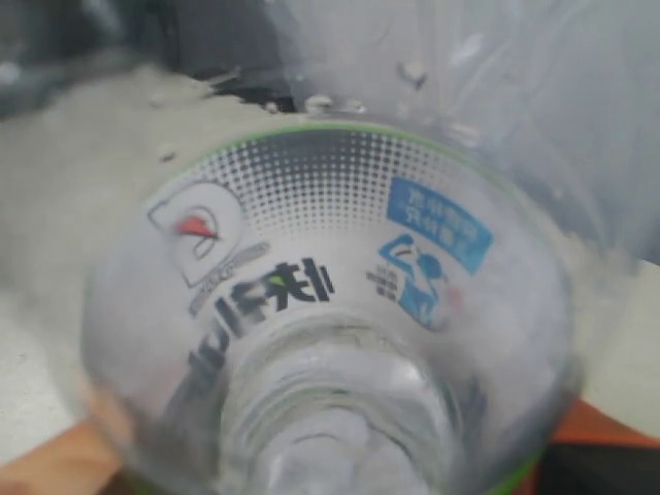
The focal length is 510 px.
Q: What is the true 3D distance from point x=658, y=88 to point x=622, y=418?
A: 281 mm
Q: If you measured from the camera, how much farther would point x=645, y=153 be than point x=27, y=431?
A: 99 mm
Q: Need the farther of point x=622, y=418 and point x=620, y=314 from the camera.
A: point x=620, y=314
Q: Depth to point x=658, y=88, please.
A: 448 mm
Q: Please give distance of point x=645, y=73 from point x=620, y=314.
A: 211 mm
